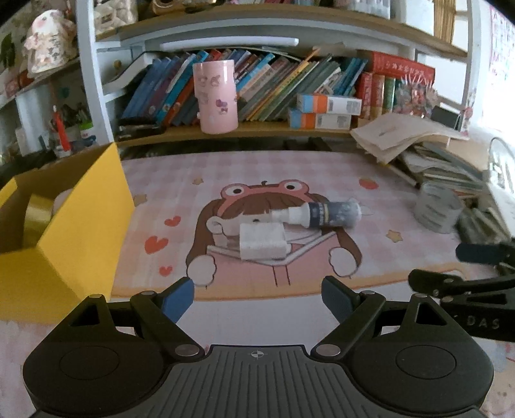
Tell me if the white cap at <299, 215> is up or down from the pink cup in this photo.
down

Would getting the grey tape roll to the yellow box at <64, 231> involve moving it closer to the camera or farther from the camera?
closer

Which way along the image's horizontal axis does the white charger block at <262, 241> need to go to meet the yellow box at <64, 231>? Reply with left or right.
left

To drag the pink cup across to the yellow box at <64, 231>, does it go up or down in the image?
down

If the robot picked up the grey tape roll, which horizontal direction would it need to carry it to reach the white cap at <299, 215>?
left

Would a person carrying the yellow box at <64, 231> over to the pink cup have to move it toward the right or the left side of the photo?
right

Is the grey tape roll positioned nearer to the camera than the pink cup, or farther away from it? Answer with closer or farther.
closer

